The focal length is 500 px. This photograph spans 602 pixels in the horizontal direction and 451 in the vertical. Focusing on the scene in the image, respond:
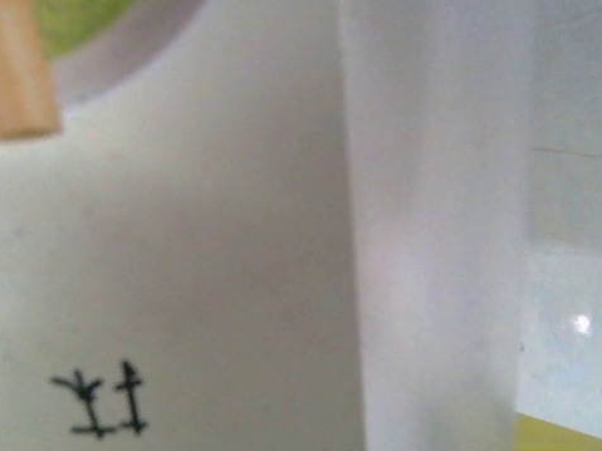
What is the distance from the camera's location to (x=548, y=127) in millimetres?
122

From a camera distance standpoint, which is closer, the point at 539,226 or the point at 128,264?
the point at 128,264

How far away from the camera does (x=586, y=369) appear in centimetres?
13.8

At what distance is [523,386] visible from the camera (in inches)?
5.70

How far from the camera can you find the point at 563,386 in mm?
142

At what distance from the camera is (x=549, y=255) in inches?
5.16

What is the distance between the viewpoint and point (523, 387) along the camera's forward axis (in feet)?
0.48

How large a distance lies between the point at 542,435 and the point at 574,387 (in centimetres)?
7.9

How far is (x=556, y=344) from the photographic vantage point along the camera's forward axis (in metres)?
0.14

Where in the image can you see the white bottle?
(175, 307)

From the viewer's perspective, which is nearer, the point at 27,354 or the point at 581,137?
the point at 27,354

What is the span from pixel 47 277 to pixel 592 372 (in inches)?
5.60

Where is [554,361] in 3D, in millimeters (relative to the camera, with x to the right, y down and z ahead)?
(69, 37, 140)

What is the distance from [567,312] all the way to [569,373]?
1.9 cm

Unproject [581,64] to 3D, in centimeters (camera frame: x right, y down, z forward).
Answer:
(6.2, -3.6, 11.6)

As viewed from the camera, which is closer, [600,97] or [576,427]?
[600,97]

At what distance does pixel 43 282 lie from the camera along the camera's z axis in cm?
4.5

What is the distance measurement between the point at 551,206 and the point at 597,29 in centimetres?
4.1
